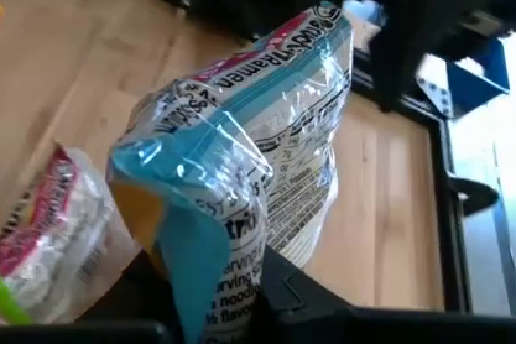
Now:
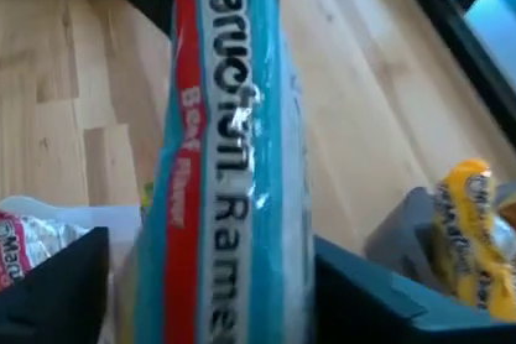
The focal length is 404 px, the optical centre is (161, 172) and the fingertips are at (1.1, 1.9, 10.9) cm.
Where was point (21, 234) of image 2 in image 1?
[74, 181]
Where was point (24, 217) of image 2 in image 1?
[81, 169]
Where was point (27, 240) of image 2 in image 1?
[75, 188]
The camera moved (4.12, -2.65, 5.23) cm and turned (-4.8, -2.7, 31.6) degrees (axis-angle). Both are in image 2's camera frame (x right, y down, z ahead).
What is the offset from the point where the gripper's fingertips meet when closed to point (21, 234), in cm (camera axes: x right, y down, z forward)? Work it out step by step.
In image 1: (74, 181)
Lens distortion: small
Corrected for the turn = (74, 181) rotated by (4.8, 2.7, -31.6) degrees = (101, 188)
Shift in x = 101 − 21 = 80 px
Pixels from centre = 101 − 161 = -60 px
Depth = (focal length × move right − pixels from centre × move ahead) ÷ shift = (404 × 4.12 − (-60) × 5.23) ÷ 80 = (1664.48 − (-313.8)) ÷ 80 = 1978.28 ÷ 80 = 24.7 cm
Right of the camera = (x − centre x) × depth ÷ focal length = (21 − 161) × 24.7 ÷ 404 = -8.6 cm
Down from the camera = (y − centre y) × depth ÷ focal length = (234 − 172) × 24.7 ÷ 404 = 3.8 cm
Offset = (right, down, depth) − fingertips = (-8.6, 3.8, 24.7) − (1.1, 1.9, 10.9) = (-9.7, 1.9, 13.8) cm
Between the fingers? no
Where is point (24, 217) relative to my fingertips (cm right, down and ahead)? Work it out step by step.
In image 1: (81, 169)
Lens distortion: small
Corrected for the turn = (81, 169) rotated by (4.8, 2.7, -31.6) degrees = (101, 174)
Shift in x = 101 − 24 = 77 px
Pixels from centre = 101 − 161 = -60 px
Depth = (focal length × move right − pixels from centre × move ahead) ÷ shift = (404 × 4.12 − (-60) × 5.23) ÷ 77 = (1664.48 − (-313.8)) ÷ 77 = 1978.28 ÷ 77 = 25.7 cm
Right of the camera = (x − centre x) × depth ÷ focal length = (24 − 161) × 25.7 ÷ 404 = -8.7 cm
Down from the camera = (y − centre y) × depth ÷ focal length = (217 − 172) × 25.7 ÷ 404 = 2.9 cm
Offset = (right, down, depth) − fingertips = (-8.7, 2.9, 25.7) − (1.1, 1.9, 10.9) = (-9.8, 1.0, 14.8) cm
Between the fingers? no
